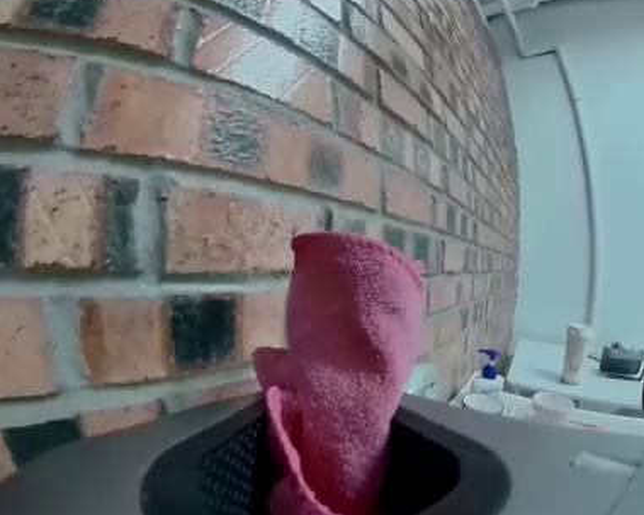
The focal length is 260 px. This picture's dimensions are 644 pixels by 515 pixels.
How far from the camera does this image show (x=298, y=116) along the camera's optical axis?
0.177 meters

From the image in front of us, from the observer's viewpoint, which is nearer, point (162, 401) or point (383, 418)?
point (383, 418)

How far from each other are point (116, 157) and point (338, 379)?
0.456 feet

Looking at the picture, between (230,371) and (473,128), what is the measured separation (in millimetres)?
662

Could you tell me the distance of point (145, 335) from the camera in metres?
0.114

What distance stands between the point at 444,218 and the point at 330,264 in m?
0.343

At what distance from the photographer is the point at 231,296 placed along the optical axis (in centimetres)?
14.8

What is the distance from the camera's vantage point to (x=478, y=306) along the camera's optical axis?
1.837 ft

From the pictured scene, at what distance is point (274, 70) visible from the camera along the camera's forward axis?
16.0 cm

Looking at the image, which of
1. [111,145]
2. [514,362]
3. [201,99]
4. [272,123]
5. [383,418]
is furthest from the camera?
[514,362]

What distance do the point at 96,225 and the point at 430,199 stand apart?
1.169 ft

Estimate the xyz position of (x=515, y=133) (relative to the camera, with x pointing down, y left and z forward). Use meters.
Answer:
(-0.673, -1.038, 1.128)

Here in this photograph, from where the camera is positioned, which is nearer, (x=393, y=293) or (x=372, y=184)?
(x=393, y=293)

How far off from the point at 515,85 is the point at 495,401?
1620 mm

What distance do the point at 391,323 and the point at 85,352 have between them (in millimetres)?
140

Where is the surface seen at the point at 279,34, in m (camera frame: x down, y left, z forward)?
(-0.170, 0.031, 0.160)

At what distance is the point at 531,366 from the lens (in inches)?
29.29

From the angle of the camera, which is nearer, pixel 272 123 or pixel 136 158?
pixel 136 158

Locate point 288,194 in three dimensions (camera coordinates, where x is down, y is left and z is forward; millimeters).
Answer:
(-44, 23, 174)

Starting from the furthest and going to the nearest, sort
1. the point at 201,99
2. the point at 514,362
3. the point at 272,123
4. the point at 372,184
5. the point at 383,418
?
1. the point at 514,362
2. the point at 372,184
3. the point at 272,123
4. the point at 201,99
5. the point at 383,418

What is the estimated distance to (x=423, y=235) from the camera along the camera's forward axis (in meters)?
0.323

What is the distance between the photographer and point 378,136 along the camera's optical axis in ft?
0.809

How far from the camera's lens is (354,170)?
0.222 meters
